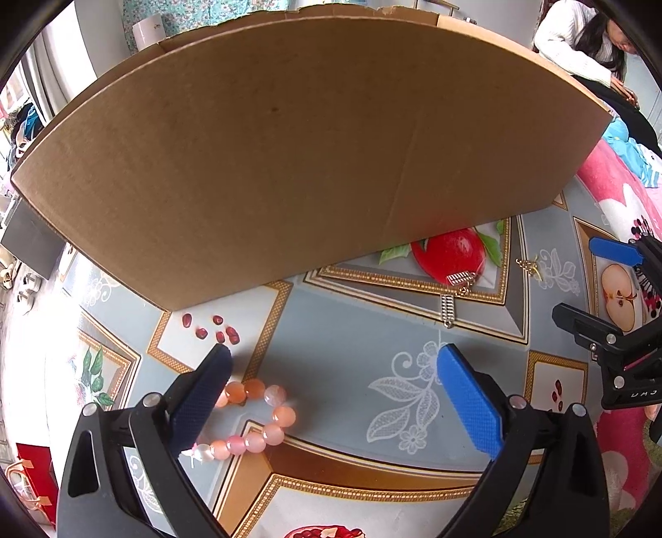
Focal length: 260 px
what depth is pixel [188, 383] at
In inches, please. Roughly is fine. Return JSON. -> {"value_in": 3}
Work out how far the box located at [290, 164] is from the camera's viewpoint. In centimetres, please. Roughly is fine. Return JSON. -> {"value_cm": 7}
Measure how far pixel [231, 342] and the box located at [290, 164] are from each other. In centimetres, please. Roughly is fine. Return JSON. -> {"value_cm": 9}
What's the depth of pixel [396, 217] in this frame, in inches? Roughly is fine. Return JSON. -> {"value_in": 4}
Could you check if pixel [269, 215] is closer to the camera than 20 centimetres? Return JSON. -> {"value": true}
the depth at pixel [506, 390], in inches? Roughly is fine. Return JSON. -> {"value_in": 4}
